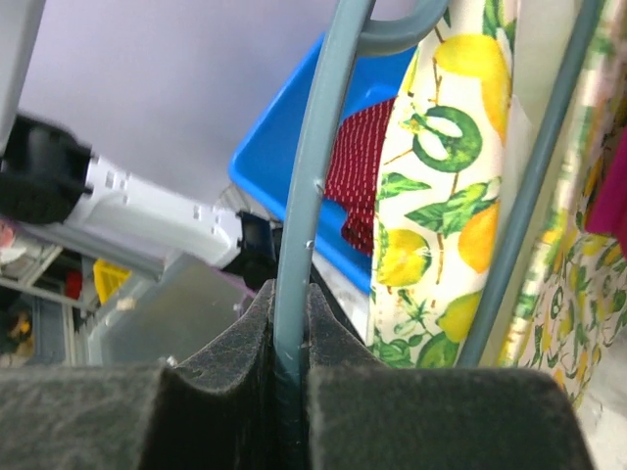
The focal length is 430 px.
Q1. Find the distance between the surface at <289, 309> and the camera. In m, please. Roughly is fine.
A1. The estimated depth of the surface at <289, 309> from the camera is 0.10 m.

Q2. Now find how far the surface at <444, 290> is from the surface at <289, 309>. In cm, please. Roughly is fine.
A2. From the surface at <289, 309> to the surface at <444, 290> it is 7 cm.

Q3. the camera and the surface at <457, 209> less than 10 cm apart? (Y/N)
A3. N

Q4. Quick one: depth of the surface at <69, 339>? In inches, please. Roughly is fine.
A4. From where the picture was taken, the surface at <69, 339> is about 97 in away.

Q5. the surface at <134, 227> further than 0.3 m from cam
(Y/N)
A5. Y

